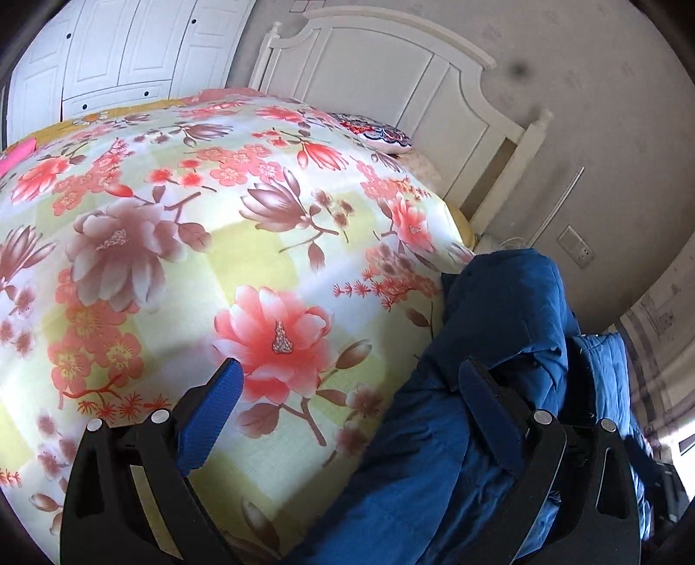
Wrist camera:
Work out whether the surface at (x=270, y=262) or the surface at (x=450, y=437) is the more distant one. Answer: surface at (x=270, y=262)
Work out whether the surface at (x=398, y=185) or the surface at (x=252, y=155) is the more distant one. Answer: surface at (x=398, y=185)
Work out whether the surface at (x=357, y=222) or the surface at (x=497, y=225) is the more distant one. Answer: surface at (x=497, y=225)
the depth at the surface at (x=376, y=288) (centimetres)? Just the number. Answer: 22.6
